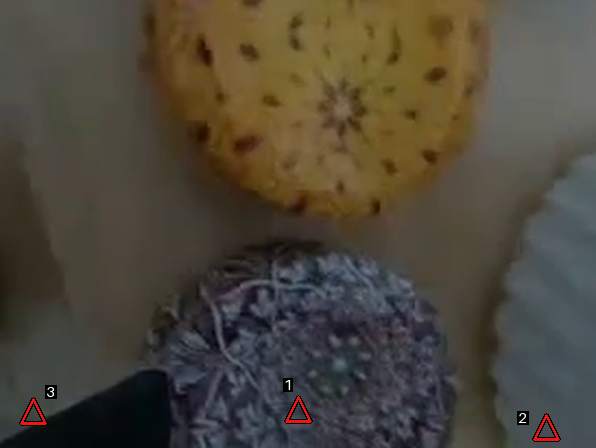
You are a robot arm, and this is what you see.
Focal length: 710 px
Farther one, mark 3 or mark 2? Mark 3
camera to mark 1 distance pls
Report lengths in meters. Roughly 0.121 m
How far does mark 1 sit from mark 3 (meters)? Roughly 0.100 m
